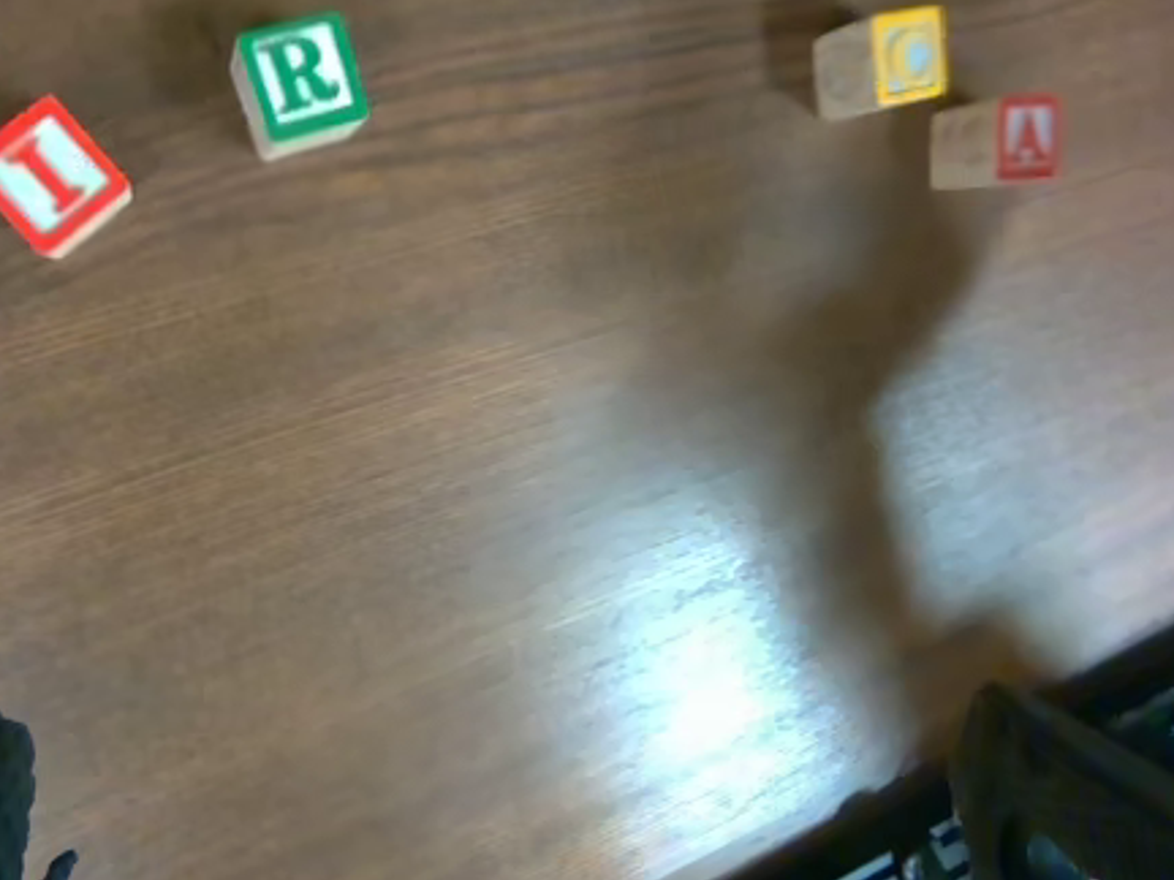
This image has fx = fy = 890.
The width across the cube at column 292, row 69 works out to 0.033m.
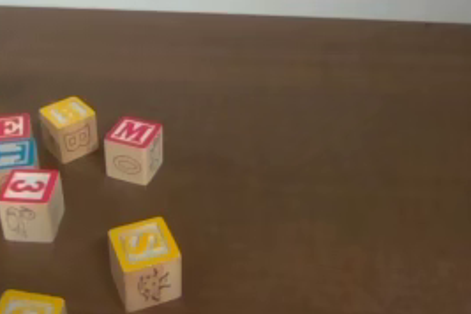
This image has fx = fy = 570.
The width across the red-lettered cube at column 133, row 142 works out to 0.040m.
